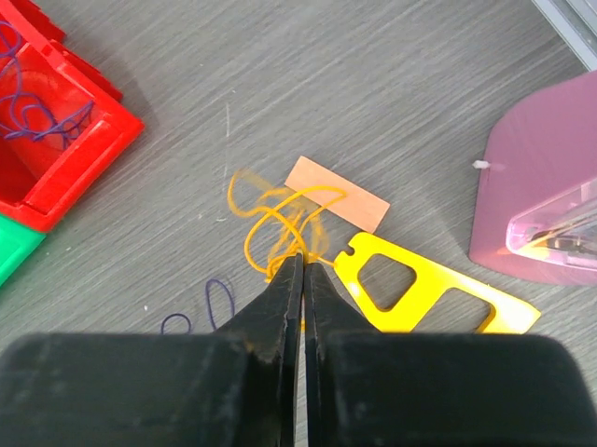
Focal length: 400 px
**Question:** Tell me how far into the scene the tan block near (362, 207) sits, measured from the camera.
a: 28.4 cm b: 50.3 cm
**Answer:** a: 28.4 cm

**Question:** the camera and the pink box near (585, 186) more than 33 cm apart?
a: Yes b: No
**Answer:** b: No

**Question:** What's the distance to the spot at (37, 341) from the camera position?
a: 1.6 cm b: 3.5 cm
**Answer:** b: 3.5 cm

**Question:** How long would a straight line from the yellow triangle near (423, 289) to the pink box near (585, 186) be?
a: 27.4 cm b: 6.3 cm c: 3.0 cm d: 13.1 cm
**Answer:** d: 13.1 cm

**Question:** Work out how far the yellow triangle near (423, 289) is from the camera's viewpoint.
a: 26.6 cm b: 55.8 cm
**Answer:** a: 26.6 cm

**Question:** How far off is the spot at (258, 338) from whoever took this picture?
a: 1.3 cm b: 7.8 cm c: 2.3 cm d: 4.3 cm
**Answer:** b: 7.8 cm

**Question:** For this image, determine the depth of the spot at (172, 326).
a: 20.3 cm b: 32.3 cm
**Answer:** b: 32.3 cm

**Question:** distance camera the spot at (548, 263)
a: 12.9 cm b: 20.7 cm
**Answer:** b: 20.7 cm

